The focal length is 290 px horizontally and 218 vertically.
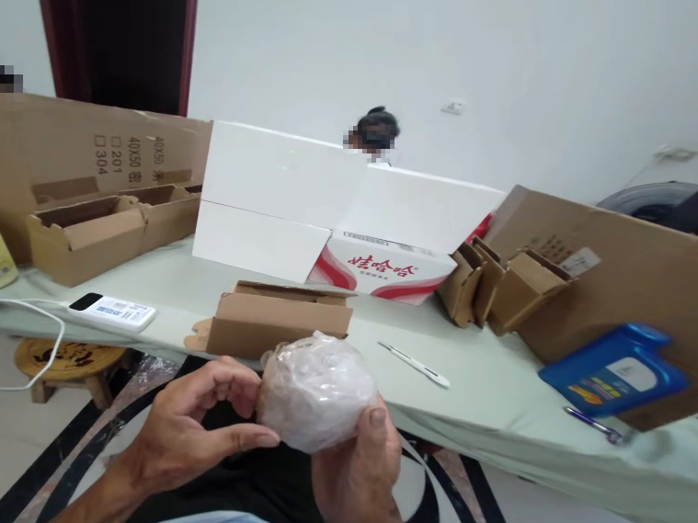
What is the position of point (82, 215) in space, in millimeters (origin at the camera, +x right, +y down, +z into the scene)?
(-582, -142, 518)

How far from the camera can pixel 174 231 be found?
0.777 metres

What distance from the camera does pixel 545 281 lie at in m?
0.829

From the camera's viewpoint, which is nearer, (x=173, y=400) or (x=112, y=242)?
(x=173, y=400)

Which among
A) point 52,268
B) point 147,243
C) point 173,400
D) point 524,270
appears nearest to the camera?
point 173,400

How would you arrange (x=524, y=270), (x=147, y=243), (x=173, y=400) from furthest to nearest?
(x=524, y=270) → (x=147, y=243) → (x=173, y=400)

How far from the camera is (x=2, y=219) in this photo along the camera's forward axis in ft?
1.383

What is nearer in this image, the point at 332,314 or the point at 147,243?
the point at 332,314

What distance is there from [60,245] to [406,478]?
120.2 centimetres

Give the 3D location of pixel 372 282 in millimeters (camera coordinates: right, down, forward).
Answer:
(60, 81, 869)

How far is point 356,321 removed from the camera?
0.749m

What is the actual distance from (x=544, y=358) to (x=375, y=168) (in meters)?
0.713

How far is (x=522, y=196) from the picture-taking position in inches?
49.02

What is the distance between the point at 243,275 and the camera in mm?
782

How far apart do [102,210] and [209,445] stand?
2.332ft

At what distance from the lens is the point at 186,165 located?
0.865 metres

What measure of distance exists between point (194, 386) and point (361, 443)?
0.140 metres

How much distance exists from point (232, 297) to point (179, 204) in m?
0.505

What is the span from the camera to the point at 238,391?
234mm

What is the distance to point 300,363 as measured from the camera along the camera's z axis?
0.228 metres

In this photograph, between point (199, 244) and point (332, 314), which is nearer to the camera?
point (332, 314)

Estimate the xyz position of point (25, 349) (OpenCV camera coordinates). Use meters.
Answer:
(-0.781, 0.288, 0.510)

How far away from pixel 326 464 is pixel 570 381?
700 mm
